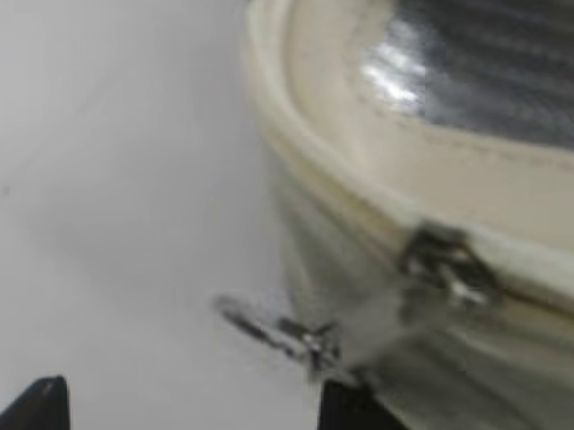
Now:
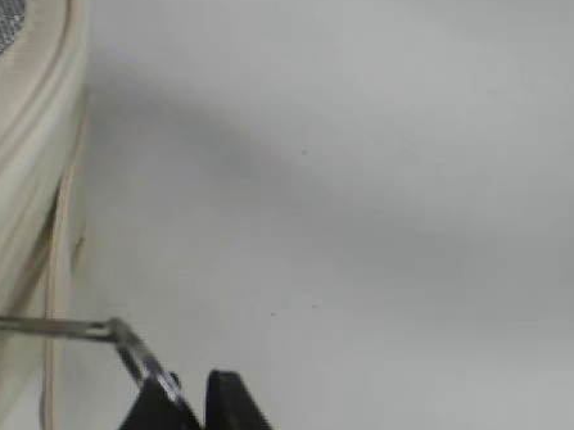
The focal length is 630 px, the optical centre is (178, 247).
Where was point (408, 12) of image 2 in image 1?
out of view
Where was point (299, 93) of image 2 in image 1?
out of view
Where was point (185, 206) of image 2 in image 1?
out of view
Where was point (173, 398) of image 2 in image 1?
on the gripper
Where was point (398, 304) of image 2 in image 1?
out of view
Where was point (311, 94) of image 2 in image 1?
out of view
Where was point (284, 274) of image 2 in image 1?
out of view
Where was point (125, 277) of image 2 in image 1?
out of view
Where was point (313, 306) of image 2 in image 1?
out of view
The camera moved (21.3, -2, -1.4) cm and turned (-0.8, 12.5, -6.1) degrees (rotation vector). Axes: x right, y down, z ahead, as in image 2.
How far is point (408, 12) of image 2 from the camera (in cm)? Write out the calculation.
In image 1: out of view, so can't triangulate
Estimated depth ~ 33.1 cm
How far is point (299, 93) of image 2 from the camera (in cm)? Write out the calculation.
In image 1: out of view, so can't triangulate
Estimated depth ~ 30.7 cm
